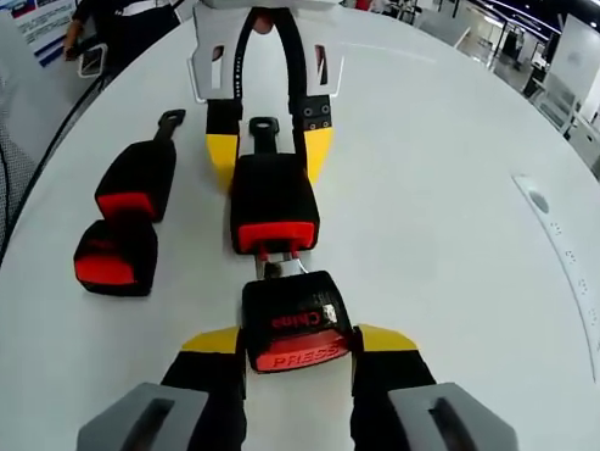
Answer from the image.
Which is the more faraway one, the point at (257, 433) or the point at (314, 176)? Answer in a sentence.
That's the point at (314, 176).
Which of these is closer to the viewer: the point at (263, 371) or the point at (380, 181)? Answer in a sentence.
That's the point at (263, 371).
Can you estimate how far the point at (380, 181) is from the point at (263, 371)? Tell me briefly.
Around 17.4 cm.
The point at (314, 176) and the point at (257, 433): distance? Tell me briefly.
Around 16.8 cm.
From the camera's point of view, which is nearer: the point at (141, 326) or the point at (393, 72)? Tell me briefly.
The point at (141, 326).
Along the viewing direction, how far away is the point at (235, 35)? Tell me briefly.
11.7 cm, roughly.
